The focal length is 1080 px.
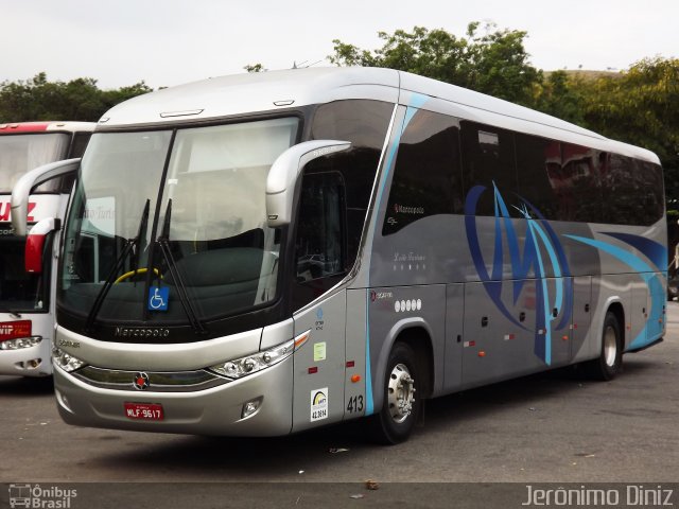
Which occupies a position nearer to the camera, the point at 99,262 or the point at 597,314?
the point at 99,262

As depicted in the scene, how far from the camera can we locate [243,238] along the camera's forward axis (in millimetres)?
8469

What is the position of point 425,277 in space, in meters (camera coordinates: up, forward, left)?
(-0.22, 10.51, -0.85)

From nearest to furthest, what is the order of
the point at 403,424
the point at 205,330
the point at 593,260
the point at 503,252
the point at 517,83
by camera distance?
the point at 205,330
the point at 403,424
the point at 503,252
the point at 593,260
the point at 517,83

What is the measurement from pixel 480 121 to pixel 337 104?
10.00 feet

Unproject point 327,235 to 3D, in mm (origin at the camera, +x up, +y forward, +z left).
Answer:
(156, 9016, 102)

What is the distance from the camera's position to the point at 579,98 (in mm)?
50781

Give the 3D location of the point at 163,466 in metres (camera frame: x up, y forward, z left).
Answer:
(-1.80, 9.16, 1.50)

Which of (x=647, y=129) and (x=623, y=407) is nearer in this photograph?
(x=623, y=407)

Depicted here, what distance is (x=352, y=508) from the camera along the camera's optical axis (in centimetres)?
744

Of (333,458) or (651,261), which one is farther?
(651,261)

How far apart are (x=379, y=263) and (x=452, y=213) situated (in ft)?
5.55

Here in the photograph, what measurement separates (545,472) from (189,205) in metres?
3.61

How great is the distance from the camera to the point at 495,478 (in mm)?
8453

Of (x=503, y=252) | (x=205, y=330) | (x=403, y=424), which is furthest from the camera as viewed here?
(x=503, y=252)

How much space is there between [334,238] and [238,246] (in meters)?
1.00

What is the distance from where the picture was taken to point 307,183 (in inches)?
344

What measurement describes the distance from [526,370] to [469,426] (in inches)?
77.9

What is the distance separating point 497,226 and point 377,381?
10.7 ft

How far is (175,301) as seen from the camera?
8438 millimetres

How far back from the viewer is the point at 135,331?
8.50 m

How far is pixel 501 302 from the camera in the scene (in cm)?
1218

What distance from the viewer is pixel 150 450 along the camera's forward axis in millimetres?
9953
